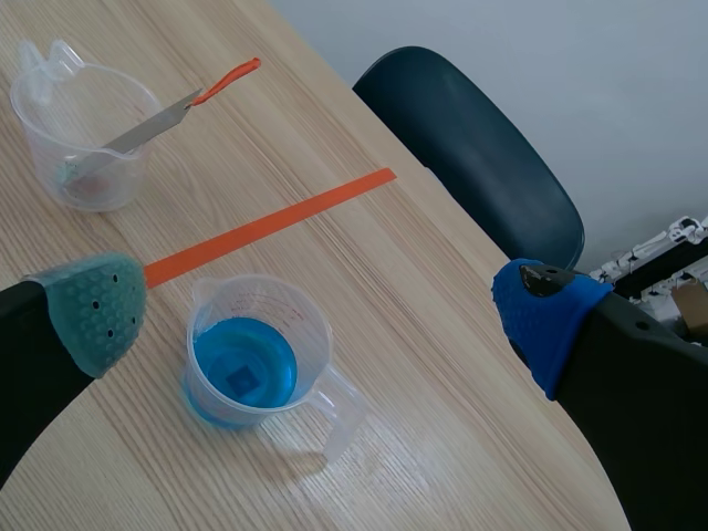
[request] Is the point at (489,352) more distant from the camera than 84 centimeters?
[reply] No
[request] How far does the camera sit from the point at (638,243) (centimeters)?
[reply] Approx. 162.5 centimeters
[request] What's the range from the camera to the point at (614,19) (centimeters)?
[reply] Approx. 105.9 centimeters
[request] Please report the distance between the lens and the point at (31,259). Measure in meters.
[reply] Approx. 0.318 meters
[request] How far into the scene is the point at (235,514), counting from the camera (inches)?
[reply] Approx. 11.4 inches
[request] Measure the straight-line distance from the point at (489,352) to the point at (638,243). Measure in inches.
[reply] Approx. 58.1 inches
